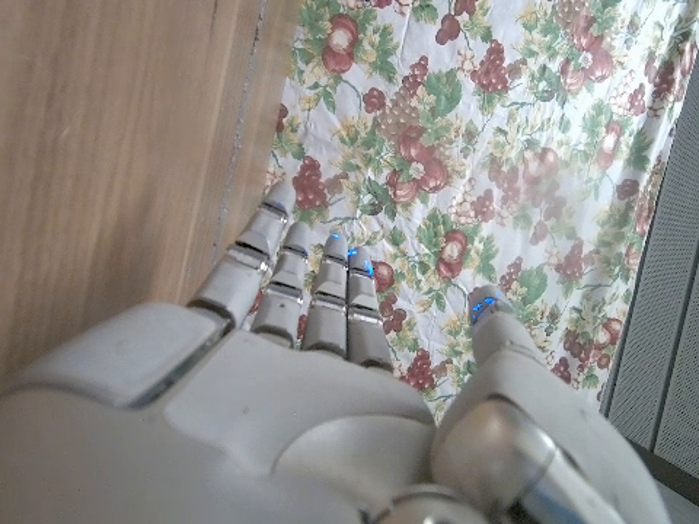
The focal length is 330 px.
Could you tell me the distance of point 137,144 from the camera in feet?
0.536

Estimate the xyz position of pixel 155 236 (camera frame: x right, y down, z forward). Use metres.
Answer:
(-0.114, -0.013, 0.203)

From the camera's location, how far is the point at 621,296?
0.723 metres

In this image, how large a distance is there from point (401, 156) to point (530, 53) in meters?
0.331

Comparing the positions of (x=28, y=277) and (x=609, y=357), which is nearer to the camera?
(x=28, y=277)

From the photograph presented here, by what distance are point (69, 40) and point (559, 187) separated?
0.791 metres

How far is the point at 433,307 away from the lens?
667mm

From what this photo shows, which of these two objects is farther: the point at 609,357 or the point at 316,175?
the point at 609,357

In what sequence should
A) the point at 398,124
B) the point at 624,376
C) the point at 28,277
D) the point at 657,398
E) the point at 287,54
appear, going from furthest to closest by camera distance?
the point at 624,376
the point at 657,398
the point at 398,124
the point at 287,54
the point at 28,277

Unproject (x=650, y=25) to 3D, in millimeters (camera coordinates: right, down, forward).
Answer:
(644, -467, 667)

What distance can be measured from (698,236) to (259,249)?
5.560 feet

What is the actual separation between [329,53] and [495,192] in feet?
1.328

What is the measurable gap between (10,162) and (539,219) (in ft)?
2.536

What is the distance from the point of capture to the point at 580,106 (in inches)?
26.21

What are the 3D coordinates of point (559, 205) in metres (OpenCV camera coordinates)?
(0.461, -0.113, 0.683)

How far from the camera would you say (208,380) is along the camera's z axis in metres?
0.064

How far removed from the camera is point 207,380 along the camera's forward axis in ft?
0.209

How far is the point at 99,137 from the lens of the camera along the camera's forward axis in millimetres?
136

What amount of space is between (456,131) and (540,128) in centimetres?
18.9

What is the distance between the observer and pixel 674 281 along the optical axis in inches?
46.07

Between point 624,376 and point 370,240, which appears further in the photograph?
point 624,376

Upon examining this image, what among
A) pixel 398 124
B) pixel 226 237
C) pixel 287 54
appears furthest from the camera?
pixel 398 124

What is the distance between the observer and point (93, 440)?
0.049 meters
